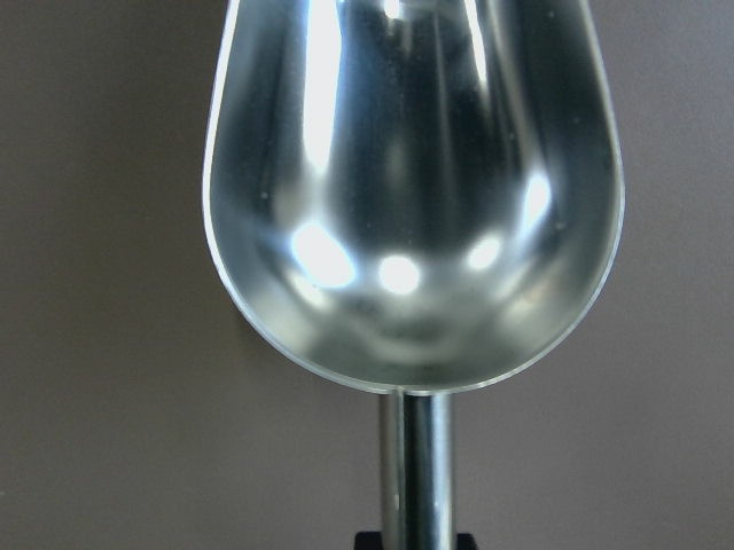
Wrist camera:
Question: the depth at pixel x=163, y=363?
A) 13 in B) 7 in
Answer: B

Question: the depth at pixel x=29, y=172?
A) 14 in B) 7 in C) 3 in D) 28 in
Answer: B

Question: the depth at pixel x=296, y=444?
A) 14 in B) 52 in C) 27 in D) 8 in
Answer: D

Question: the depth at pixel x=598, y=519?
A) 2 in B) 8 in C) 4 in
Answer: B

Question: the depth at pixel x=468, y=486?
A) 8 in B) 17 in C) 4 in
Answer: A

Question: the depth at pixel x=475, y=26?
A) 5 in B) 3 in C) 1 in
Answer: A

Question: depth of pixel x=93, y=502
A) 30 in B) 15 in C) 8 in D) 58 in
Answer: C

